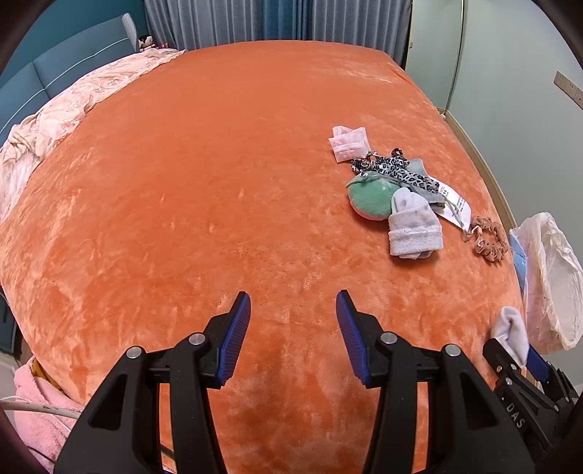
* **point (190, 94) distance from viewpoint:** 0.479 m
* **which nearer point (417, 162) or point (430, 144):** point (417, 162)
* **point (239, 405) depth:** 0.134 m
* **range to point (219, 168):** 0.284 m
